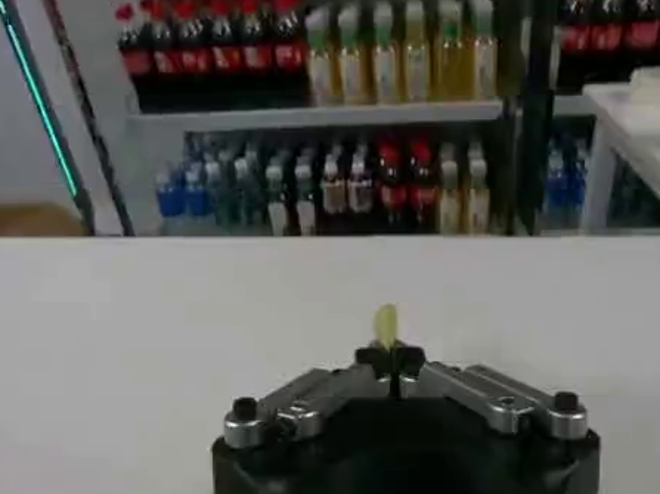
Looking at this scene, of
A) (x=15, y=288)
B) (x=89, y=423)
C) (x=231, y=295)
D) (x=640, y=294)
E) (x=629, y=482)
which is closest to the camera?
(x=629, y=482)

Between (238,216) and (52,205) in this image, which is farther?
(52,205)

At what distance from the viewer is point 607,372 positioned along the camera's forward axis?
0.284 m

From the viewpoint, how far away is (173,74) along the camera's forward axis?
1.168m

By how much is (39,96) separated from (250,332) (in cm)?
193.0

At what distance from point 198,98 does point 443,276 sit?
980mm

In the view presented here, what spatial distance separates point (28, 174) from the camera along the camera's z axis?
2.085 meters

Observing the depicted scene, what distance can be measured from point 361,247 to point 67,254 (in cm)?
28.9

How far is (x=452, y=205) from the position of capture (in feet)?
3.876

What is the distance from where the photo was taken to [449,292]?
14.66 inches

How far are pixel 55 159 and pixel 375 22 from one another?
1531 millimetres

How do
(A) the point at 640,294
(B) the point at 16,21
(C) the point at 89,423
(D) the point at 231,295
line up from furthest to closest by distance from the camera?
(B) the point at 16,21 > (D) the point at 231,295 > (A) the point at 640,294 > (C) the point at 89,423

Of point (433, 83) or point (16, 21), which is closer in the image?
point (433, 83)

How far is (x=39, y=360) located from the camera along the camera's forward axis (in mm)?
362

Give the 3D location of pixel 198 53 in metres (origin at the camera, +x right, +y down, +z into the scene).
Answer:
(-0.292, -0.434, 1.133)

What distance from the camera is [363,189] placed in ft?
3.920

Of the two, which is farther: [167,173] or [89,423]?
[167,173]

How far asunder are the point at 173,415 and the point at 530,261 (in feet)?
0.958

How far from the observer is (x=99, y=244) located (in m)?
0.514

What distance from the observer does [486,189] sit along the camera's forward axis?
115.5 cm

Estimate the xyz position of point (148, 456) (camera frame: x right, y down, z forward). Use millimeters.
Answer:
(-99, 115, 277)

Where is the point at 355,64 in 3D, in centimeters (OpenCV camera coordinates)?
(5.7, -40.4, 108.3)

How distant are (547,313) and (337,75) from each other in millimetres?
896
